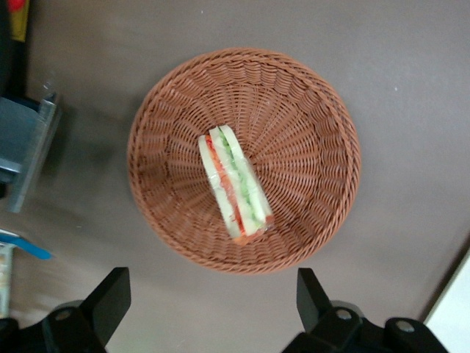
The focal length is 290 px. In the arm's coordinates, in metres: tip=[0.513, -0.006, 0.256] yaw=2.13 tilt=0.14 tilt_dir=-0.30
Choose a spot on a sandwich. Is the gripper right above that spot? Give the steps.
Sandwich: at (245, 209)
Where the gripper would land: (240, 191)
Error right in the image: about 0.007 m
Error up in the image: about -0.016 m
Image right, in the arm's axes = (cos(yaw), sin(yaw)) = (cos(2.13), sin(2.13)) = (-0.531, 0.848)
Image up, in the arm's axes = (-sin(yaw), cos(yaw)) = (-0.848, -0.531)
Move = error right * image right + error up * image up = 0.007 * (-0.531, 0.848) + (-0.016) * (-0.848, -0.531) = (0.010, 0.014) m
New position = tip + move = (0.513, -0.006) + (0.010, 0.014) = (0.523, 0.008) m
Length of the move = sqrt(0.010^2 + 0.014^2) = 0.017 m
Lined up (within 0.02 m)? 0.017 < 0.02, so yes
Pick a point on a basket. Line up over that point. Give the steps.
Basket: at (289, 120)
Where the gripper would land: (240, 191)
Error right in the image: about 0.057 m
Error up in the image: about 0.073 m
Image right, in the arm's axes = (cos(yaw), sin(yaw)) = (cos(2.13), sin(2.13)) = (-0.531, 0.848)
Image up, in the arm's axes = (-sin(yaw), cos(yaw)) = (-0.848, -0.531)
Move = error right * image right + error up * image up = 0.057 * (-0.531, 0.848) + 0.073 * (-0.848, -0.531) = (-0.092, 0.010) m
New position = tip + move = (0.513, -0.006) + (-0.092, 0.010) = (0.421, 0.004) m
Length of the move = sqrt((-0.092)^2 + 0.010^2) = 0.093 m
Lined up to begin with (within 0.02 m)? 0.093 >= 0.02, so no
